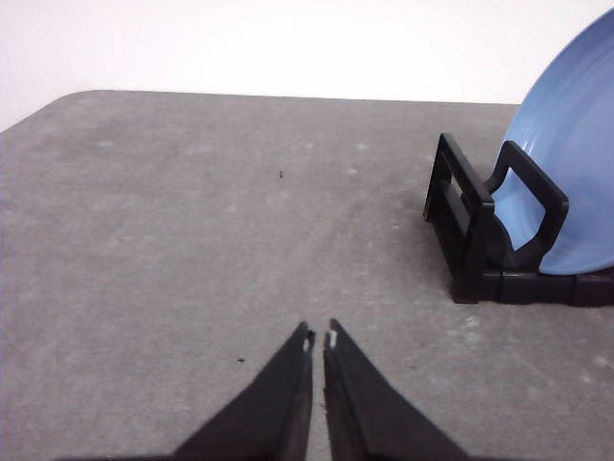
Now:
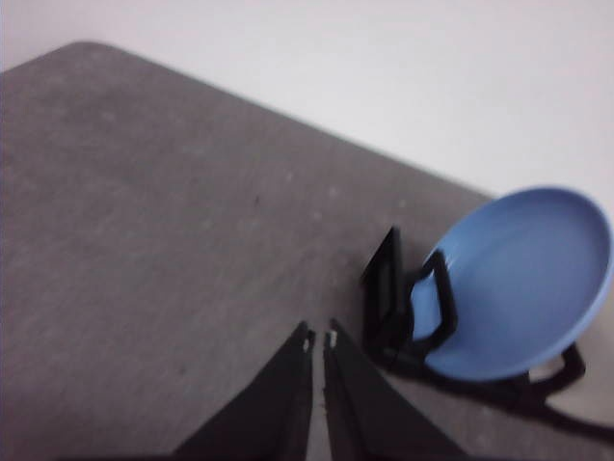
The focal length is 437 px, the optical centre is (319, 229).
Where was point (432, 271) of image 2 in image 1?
[509, 168]
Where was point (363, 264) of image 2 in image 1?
[422, 201]
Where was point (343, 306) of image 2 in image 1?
[414, 246]
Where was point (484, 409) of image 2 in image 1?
out of view
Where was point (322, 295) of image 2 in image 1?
[384, 242]
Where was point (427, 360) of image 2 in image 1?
[542, 267]
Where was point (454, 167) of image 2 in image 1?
[488, 88]
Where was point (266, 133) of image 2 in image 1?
[273, 117]
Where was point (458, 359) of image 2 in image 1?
[582, 253]
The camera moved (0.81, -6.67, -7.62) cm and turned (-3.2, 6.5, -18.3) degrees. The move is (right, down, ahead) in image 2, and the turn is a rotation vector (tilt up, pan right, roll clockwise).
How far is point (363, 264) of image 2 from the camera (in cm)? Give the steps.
Match in image 1: (422, 201)
Lens distortion: small
Without the rotation = (422, 201) rotated by (3.2, -6.5, 18.3) degrees = (379, 203)
Shift in y = 203 - 264 = -61 px
Pixels from centre = 203 - 229 = -26 px
Depth = (focal length · move down - pixels from centre · move ahead) / shift = (437 · (-6.67) - (-26) · (-7.62)) / (-61) = (-2914.79 - 198.12) / (-61) = -3112.91 / (-61) = 51.0 cm
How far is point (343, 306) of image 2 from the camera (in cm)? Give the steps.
Match in image 1: (414, 246)
Lens distortion: small
Without the rotation = (414, 246) rotated by (3.2, -6.5, 18.3) degrees = (358, 243)
Shift in y = 243 - 306 = -63 px
Pixels from centre = 243 - 229 = 14 px
Depth = (focal length · move down - pixels from centre · move ahead) / shift = (437 · (-6.67) - 14 · (-7.62)) / (-63) = (-2914.79 - (-106.68)) / (-63) = -2808.11 / (-63) = 44.6 cm
